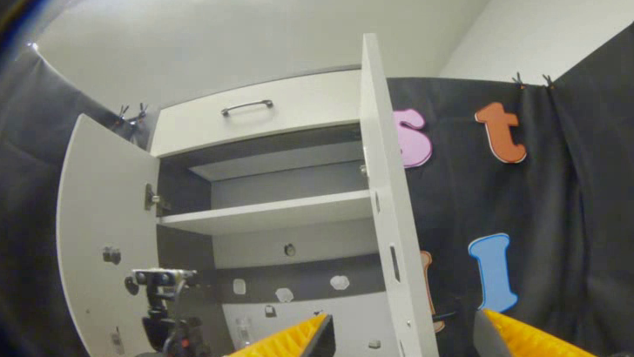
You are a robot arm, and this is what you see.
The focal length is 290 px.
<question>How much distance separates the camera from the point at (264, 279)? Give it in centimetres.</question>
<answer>approximately 67.6 centimetres</answer>
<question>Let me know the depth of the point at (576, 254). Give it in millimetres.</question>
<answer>approximately 639 millimetres</answer>
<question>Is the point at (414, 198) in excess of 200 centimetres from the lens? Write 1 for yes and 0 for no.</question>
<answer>0</answer>
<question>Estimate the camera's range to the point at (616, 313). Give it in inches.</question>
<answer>approximately 16.5 inches</answer>
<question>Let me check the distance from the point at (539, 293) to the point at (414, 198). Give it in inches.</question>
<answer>approximately 23.2 inches</answer>
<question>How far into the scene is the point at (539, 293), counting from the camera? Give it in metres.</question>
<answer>approximately 0.631 metres</answer>
